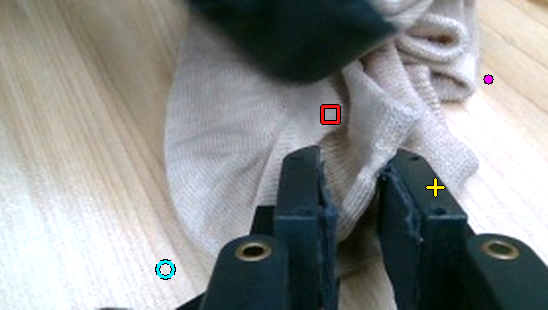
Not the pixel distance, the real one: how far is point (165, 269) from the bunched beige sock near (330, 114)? Straight-line distance, point (165, 269) to the bunched beige sock near (330, 114): 5.7 cm.
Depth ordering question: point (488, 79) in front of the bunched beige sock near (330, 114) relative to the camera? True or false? False
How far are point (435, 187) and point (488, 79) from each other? The straight-line distance between point (435, 187) and point (488, 79) is 7.7 cm.
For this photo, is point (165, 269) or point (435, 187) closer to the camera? Of the two, point (165, 269) and point (435, 187), the one nearest the camera is point (435, 187).
